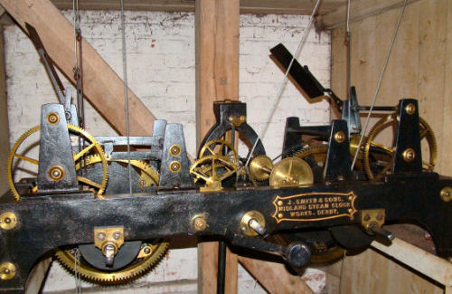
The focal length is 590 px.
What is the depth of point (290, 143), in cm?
201.4
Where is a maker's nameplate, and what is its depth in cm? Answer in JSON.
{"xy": [314, 206], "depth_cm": 159.0}
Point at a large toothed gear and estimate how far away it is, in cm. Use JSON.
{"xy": [143, 251], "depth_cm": 168.9}
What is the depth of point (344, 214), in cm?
162.0
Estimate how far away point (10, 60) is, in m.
2.386
